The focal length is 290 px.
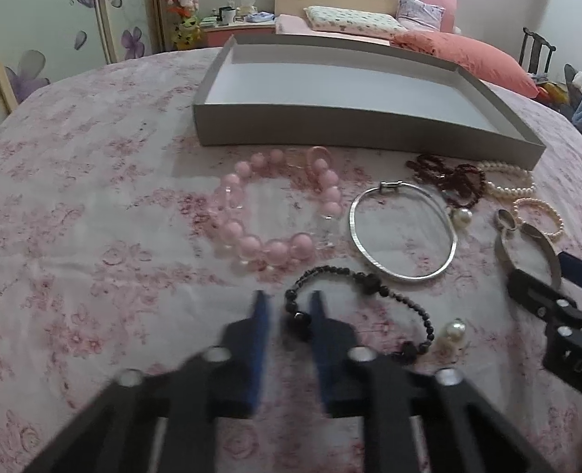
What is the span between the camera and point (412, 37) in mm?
1075

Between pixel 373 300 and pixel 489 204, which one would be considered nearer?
pixel 373 300

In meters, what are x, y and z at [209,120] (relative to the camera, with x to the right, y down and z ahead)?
(-0.056, -0.079, 0.180)

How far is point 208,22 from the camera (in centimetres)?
144.8

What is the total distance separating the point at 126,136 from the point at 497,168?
331 mm

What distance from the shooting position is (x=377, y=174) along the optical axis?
19.0cm

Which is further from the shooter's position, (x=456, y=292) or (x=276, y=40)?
(x=276, y=40)

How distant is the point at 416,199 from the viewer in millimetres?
178

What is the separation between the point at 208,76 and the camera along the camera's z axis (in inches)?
8.34

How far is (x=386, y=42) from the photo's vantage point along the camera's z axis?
54.38 inches

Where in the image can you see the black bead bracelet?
[365,286]

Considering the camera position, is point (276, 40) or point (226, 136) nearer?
point (226, 136)

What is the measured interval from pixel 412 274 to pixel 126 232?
16.4 cm

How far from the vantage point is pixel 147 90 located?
0.262 metres

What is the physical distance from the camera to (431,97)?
0.283 metres

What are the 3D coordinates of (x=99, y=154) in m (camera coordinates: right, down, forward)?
(-0.160, -0.068, 0.193)

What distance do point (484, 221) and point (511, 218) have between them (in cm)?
3.1

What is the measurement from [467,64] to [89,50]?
5.672 ft
